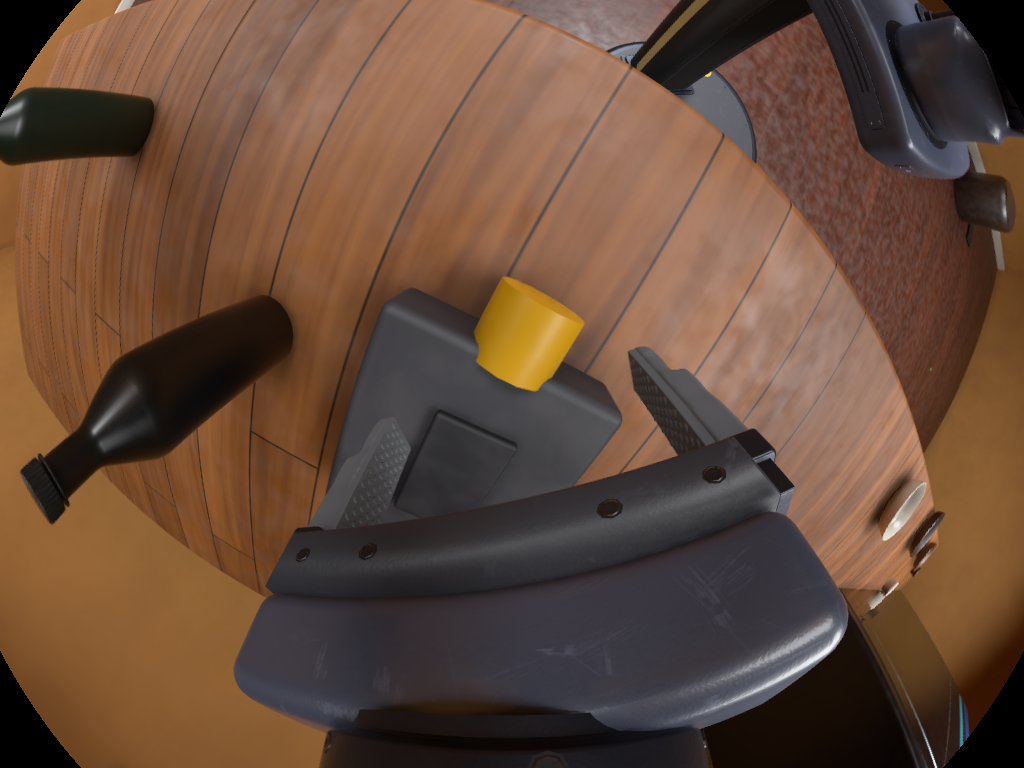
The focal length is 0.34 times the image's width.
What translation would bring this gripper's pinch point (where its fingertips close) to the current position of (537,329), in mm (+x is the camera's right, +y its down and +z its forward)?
(14, -39, 37)

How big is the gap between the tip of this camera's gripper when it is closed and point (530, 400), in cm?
6.8

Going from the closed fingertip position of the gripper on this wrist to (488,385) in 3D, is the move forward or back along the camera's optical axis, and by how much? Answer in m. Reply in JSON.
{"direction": "forward", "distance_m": 0.062}

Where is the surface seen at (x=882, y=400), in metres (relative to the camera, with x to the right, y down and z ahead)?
(0.530, 0.024, 0.293)

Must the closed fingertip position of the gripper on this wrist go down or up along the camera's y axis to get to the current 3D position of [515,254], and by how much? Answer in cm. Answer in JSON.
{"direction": "up", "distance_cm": 10.1}

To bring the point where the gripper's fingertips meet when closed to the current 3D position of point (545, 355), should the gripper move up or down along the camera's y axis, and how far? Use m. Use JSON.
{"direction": "up", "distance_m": 0.025}

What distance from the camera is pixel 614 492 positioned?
61mm

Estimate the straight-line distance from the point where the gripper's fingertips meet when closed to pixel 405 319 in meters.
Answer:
0.091

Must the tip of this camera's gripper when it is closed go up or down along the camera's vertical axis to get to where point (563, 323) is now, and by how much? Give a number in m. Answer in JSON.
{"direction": "up", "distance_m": 0.043}

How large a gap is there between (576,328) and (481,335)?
5.7cm

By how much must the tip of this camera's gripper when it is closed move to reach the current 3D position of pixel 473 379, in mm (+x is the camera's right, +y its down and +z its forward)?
(-24, -12, 60)

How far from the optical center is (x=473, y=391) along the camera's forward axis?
0.219m

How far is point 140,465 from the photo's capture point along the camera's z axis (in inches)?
13.25

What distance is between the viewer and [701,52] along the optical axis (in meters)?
0.387

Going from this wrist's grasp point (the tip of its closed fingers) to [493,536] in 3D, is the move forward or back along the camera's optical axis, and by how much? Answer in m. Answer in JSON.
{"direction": "back", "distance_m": 0.096}

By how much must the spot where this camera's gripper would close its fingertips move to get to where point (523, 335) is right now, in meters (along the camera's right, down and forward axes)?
(0.007, -0.036, 0.039)

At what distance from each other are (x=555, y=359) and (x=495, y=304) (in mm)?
49

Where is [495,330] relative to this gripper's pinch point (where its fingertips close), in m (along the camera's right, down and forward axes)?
(-0.009, -0.040, 0.045)

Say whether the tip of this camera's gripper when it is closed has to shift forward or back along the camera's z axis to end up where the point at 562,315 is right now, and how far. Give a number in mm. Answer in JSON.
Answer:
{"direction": "forward", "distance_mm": 37}

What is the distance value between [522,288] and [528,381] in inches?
2.25
